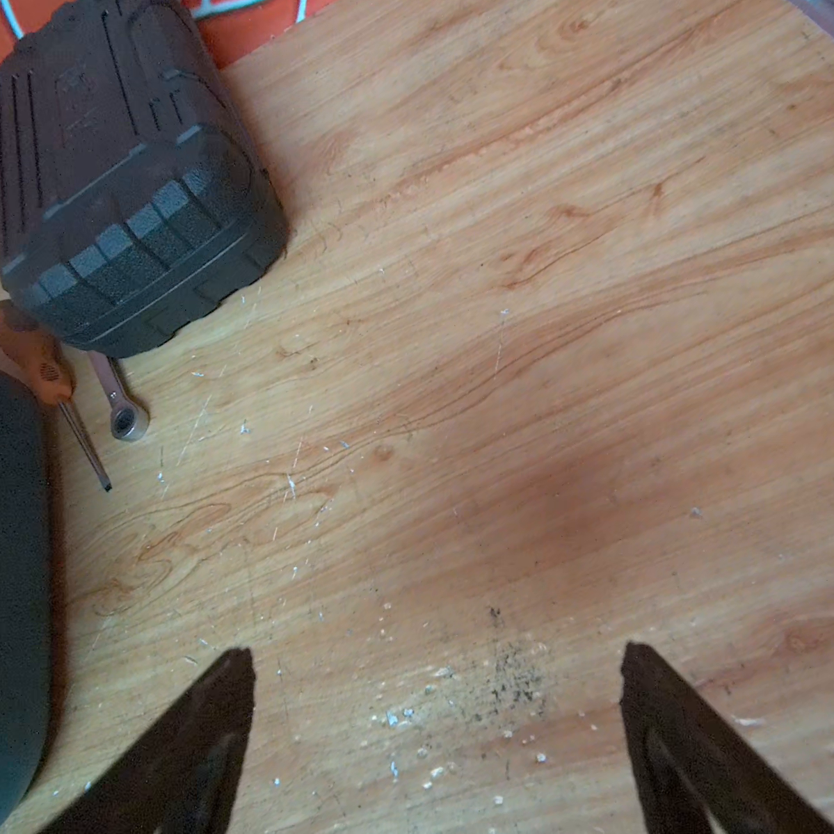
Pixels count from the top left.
<question>The small wrench at column 122, row 404 — how far ahead of the fingertips along the approach axis? I need it in m.</question>
<answer>0.171</answer>
<question>The orange-handled screwdriver at column 34, row 360, left or right of the fingertips, and how much? I need it in m. Use signs: + is right.</question>
<answer>-0.245</answer>
<question>How far must the end effector move forward until its tips are level with the orange-handled screwdriver at column 34, row 360? I need it in m.</question>
<answer>0.198</answer>
